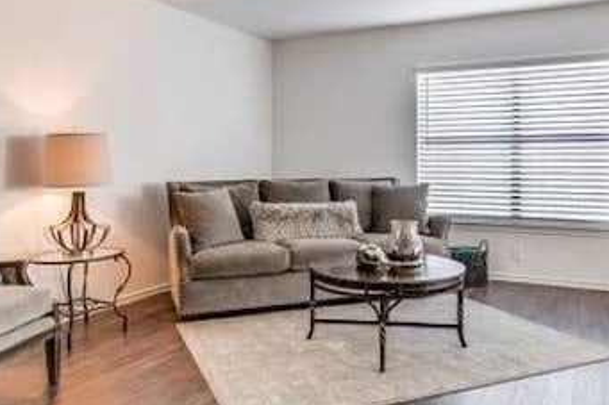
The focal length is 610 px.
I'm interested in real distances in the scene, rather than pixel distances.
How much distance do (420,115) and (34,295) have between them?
4.08 m

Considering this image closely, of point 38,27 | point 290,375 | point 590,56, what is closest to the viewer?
point 290,375

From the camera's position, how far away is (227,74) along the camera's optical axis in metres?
5.96

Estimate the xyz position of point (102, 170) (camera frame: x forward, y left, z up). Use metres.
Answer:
(3.88, 1.30, 0.21)

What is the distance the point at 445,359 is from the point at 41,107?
3.03m

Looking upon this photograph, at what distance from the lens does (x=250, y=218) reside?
4.93 meters

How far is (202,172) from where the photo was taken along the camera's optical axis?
5.62 m

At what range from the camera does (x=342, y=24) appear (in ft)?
19.1

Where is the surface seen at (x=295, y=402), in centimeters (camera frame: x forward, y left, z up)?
(288, 4, -92)

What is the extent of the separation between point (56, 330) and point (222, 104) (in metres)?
3.26

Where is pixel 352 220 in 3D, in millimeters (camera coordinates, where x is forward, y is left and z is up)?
(5016, -396, -139)

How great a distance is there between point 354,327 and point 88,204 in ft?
6.92

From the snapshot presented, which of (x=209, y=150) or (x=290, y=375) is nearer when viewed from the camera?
(x=290, y=375)

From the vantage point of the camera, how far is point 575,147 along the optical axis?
529 cm

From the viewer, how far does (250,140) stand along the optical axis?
20.9 ft

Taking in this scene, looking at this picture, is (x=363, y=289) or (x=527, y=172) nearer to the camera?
(x=363, y=289)

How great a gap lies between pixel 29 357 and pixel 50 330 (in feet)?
1.98

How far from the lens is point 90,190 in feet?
14.6

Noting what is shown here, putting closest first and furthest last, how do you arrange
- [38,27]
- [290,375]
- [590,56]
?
[290,375]
[38,27]
[590,56]

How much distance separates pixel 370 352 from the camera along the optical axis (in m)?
3.54

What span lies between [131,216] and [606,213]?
156 inches

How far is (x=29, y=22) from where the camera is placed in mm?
3919

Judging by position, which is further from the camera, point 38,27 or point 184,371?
point 38,27
